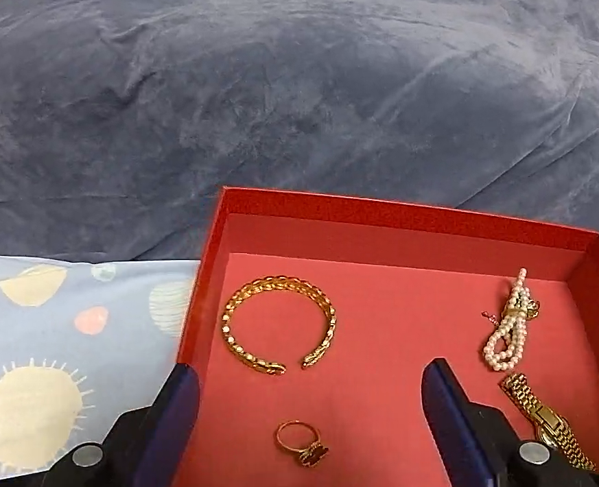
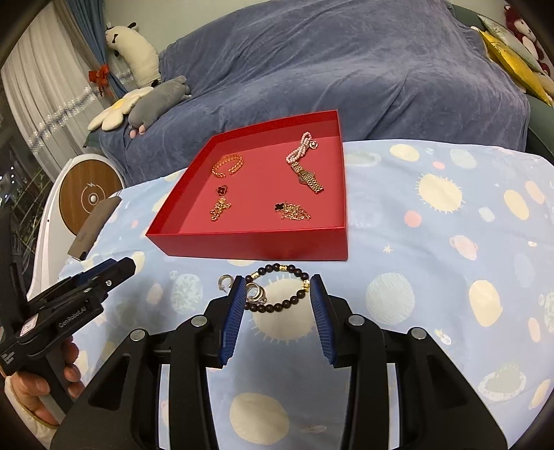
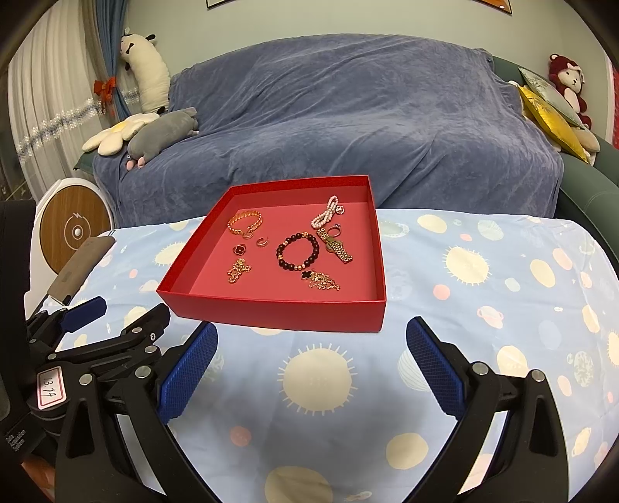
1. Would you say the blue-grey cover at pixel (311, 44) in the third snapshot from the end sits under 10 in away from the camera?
No
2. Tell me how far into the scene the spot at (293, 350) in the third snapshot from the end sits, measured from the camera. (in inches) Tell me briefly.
8.3 in or so.
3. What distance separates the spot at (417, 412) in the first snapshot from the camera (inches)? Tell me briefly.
Somewhere near 7.5 in.
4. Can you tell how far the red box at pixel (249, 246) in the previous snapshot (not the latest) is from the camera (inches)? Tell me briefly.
About 8.0 in.
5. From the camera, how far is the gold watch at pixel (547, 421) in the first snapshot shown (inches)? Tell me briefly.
Looks like 7.2 in.
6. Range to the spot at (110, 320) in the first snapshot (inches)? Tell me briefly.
It's about 8.3 in away.
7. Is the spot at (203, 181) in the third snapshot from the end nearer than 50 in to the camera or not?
Yes
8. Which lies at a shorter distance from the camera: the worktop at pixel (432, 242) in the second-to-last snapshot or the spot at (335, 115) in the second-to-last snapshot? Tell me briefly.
It looks like the worktop at pixel (432, 242) in the second-to-last snapshot is nearer.
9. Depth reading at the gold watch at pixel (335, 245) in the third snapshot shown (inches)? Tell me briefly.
It's 12.0 in away.
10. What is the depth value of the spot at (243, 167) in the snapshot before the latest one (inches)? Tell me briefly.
That's 14.0 in.
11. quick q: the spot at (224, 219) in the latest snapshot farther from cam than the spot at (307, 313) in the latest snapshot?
Yes
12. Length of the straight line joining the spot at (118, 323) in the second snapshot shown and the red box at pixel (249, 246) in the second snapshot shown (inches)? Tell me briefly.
Around 9.1 in, point to point.
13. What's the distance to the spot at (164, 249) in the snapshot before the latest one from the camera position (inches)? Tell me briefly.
It's 10.1 in away.
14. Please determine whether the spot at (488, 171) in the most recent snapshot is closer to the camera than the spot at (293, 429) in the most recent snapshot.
No
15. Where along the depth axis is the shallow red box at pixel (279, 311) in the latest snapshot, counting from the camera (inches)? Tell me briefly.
8.2 in, roughly.
